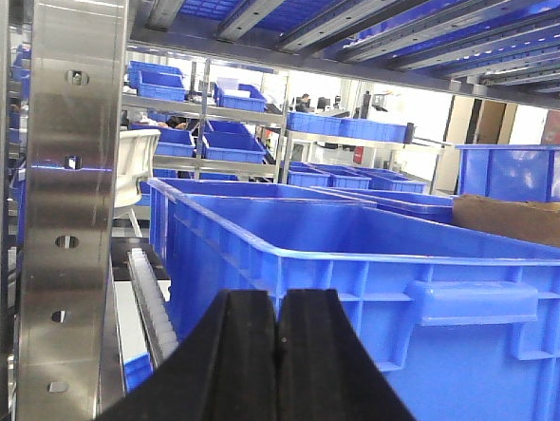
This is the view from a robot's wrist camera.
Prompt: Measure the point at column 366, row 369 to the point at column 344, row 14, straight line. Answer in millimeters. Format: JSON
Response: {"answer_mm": 813}

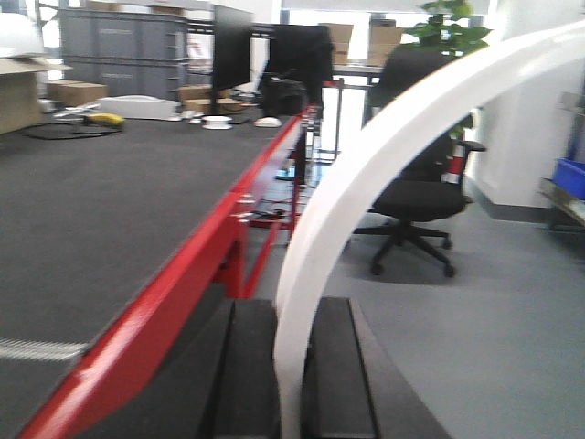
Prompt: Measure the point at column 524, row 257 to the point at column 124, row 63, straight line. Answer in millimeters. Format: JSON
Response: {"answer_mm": 2476}

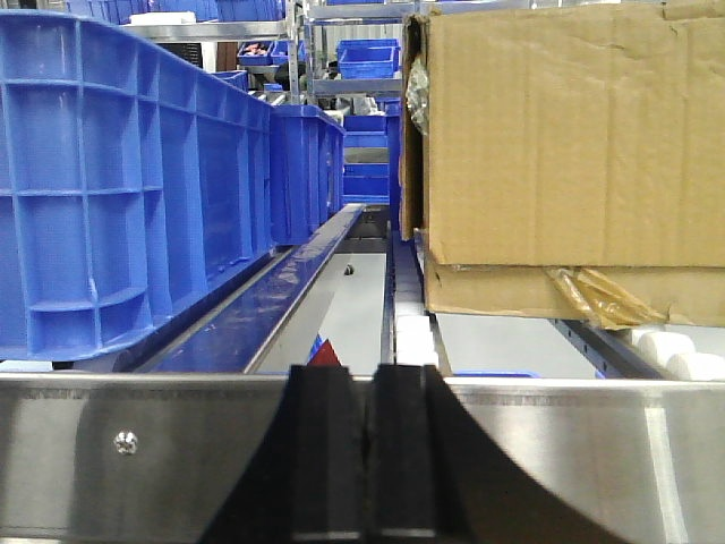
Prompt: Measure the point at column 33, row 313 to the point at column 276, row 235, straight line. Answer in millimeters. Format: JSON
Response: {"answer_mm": 432}

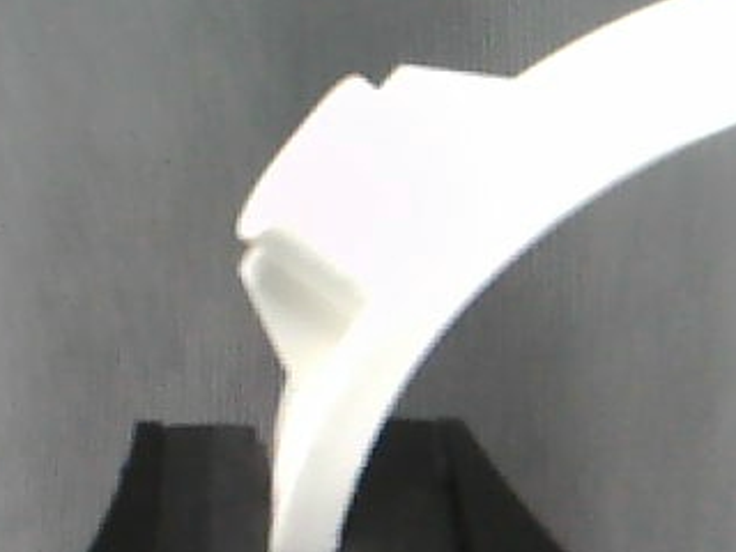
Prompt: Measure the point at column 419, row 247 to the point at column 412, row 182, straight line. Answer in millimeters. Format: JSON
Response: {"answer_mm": 7}

